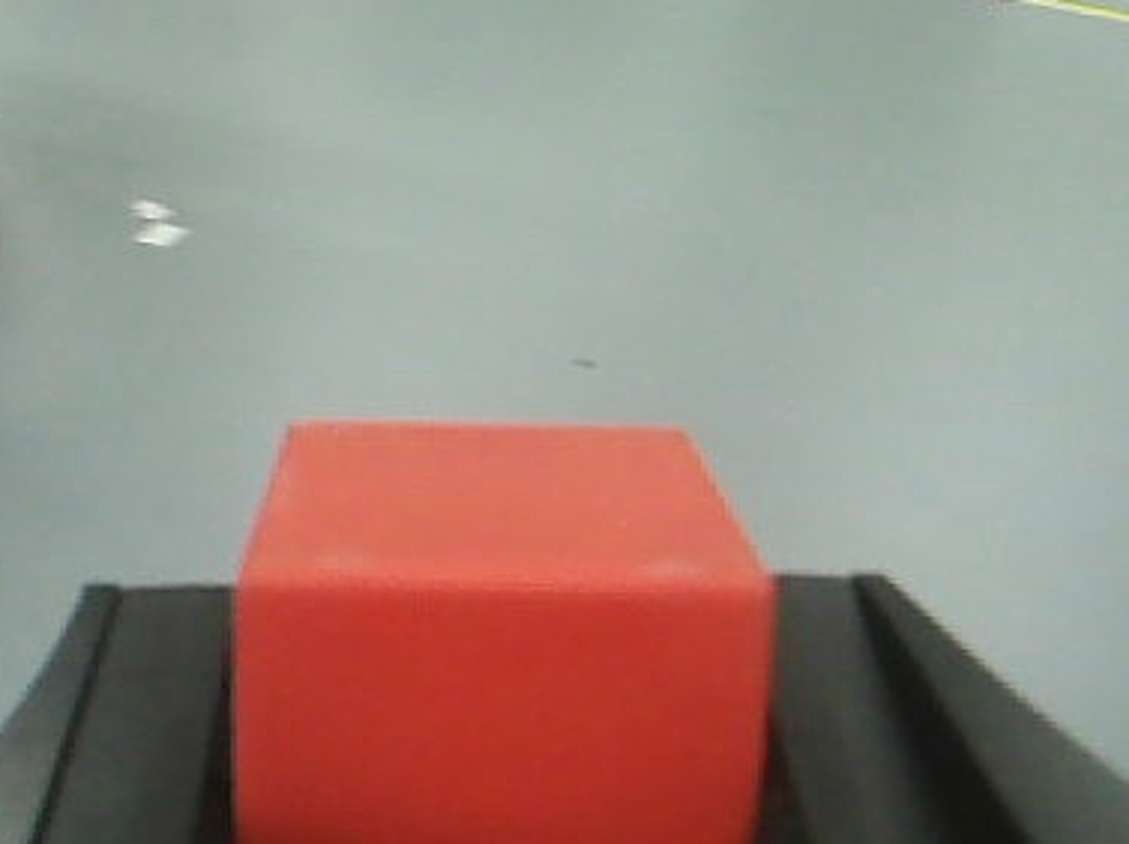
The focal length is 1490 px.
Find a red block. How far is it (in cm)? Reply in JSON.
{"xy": [504, 630], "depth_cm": 8.8}
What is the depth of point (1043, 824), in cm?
8.1
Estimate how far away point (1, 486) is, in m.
1.633
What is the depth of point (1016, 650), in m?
1.565
